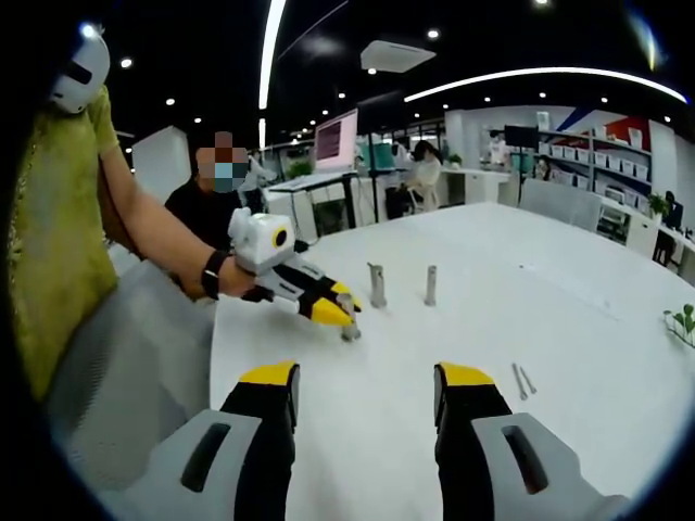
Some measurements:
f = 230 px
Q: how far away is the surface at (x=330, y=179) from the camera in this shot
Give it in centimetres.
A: 74.0
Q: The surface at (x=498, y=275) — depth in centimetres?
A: 39.2
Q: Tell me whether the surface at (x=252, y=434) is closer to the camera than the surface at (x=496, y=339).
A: Yes
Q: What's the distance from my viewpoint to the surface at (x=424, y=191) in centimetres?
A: 229.2
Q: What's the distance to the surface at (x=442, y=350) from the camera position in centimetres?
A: 25.4
